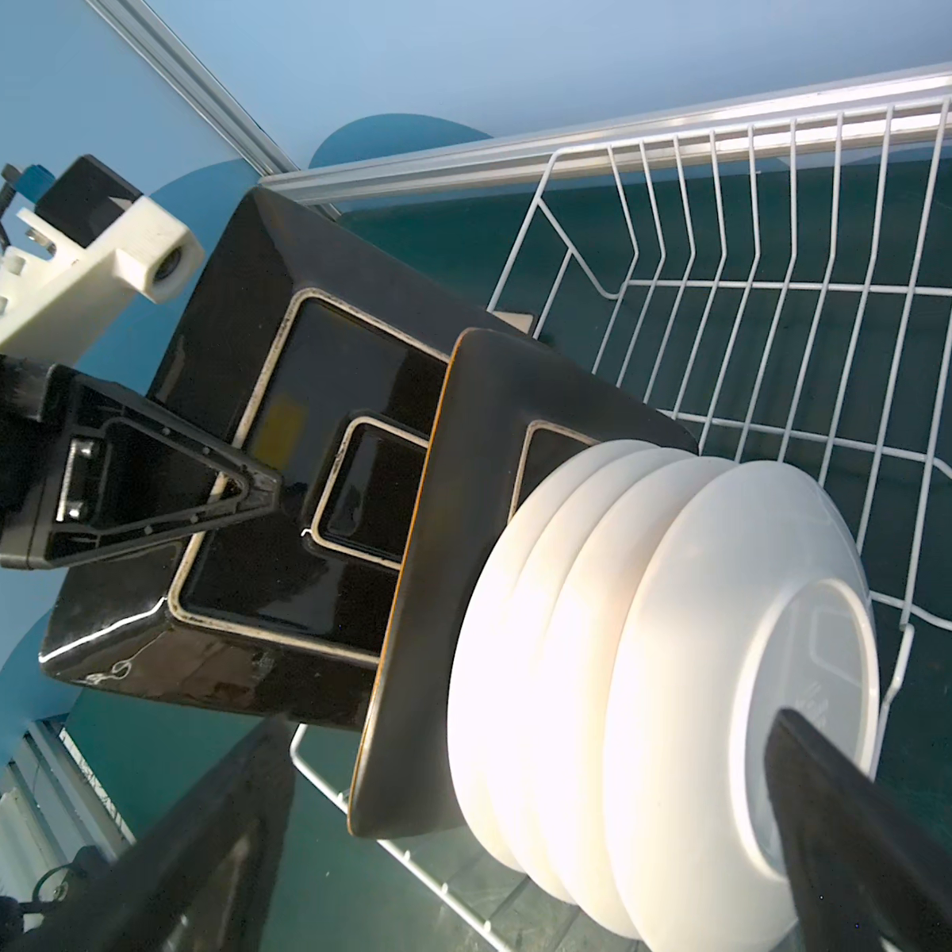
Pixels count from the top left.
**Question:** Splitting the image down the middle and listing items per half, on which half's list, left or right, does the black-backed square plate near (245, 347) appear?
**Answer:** Left.

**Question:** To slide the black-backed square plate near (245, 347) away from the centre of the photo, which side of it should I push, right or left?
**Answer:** Right.

